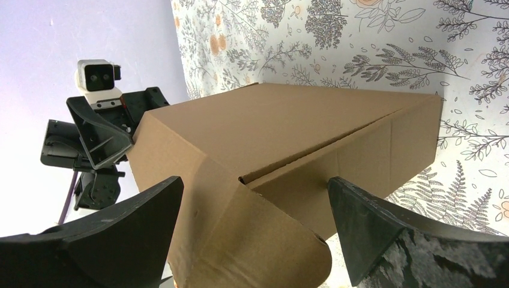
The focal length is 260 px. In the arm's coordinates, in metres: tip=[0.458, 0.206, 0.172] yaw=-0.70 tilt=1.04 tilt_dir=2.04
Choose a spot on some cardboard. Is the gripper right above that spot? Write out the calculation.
Cardboard: pixel (255, 142)
Going straight down, the gripper lands at: (255, 178)
Offset right in the picture ≈ -0.017 m
Offset up in the picture ≈ 0.012 m
Picture right, in the arm's axes = (cos(yaw), sin(yaw)) = (cos(-0.70), sin(-0.70)) = (0.765, -0.644)
Picture up, in the arm's axes = (-sin(yaw), cos(yaw)) = (0.644, 0.765)
Move = offset right * picture right + offset up * picture up = -0.017 * (0.765, -0.644) + 0.012 * (0.644, 0.765) = (-0.005, 0.020) m
New position = tip + move = (0.458, 0.206) + (-0.005, 0.020) = (0.453, 0.226) m
Distance to move = sqrt((-0.005)^2 + 0.020^2) = 0.021 m
Lined up (within 0.02 m)? 0.021 >= 0.02, so no
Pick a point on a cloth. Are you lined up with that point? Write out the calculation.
Cloth: pixel (393, 45)
Going straight down, the gripper lands at: (255, 178)
Offset right in the picture ≈ -0.037 m, ignoring height (the point only appears right of the landing spot because of the viewpoint)
Offset up in the picture ≈ 0.052 m
Picture right, in the arm's axes = (cos(yaw), sin(yaw)) = (cos(-0.70), sin(-0.70)) = (0.765, -0.644)
Picture up, in the arm's axes = (-sin(yaw), cos(yaw)) = (0.644, 0.765)
Move = offset right * picture right + offset up * picture up = -0.037 * (0.765, -0.644) + 0.052 * (0.644, 0.765) = (0.005, 0.064) m
New position = tip + move = (0.458, 0.206) + (0.005, 0.064) = (0.463, 0.270) m
Distance to move = sqrt(0.005^2 + 0.064^2) = 0.064 m
Lined up (within 0.02 m)? 0.064 >= 0.02, so no
